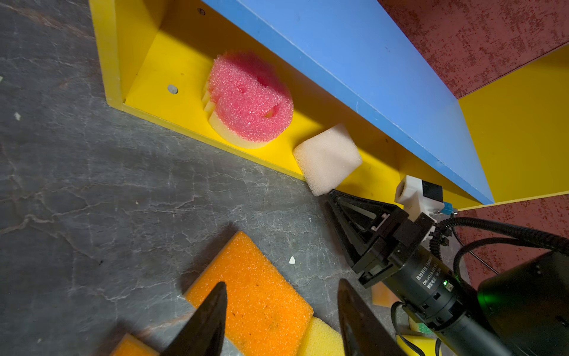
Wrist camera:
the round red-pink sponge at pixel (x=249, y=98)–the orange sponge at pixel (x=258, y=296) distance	7 inches
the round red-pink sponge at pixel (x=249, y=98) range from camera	8 inches
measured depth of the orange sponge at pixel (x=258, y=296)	7 inches
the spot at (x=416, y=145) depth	8 inches
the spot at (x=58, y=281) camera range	5 inches
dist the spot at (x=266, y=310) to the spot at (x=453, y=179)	10 inches
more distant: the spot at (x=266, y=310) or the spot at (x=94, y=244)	the spot at (x=266, y=310)
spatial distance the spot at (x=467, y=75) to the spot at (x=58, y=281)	36 inches
